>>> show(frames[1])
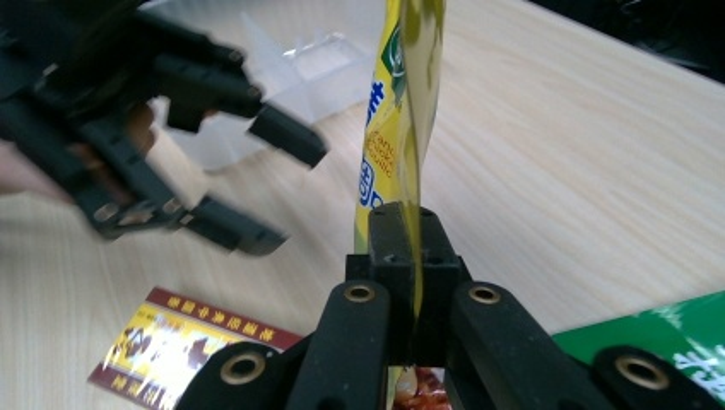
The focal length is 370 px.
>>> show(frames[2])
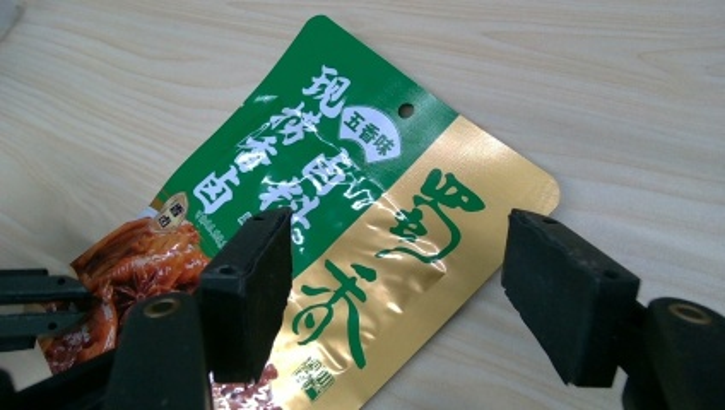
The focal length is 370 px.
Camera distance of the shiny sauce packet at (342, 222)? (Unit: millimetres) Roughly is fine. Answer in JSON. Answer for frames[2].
{"value_mm": 172}
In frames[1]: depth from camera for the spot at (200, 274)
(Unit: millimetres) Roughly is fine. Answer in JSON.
{"value_mm": 261}
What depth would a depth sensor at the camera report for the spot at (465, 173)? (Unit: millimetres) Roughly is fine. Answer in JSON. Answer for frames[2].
{"value_mm": 164}
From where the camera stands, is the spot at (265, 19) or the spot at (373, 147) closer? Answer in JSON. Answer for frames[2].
{"value": "spot at (373, 147)"}
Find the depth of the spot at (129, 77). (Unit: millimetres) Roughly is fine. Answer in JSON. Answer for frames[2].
{"value_mm": 258}
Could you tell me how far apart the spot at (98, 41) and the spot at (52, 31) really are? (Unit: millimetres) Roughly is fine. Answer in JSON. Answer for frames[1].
{"value_mm": 23}
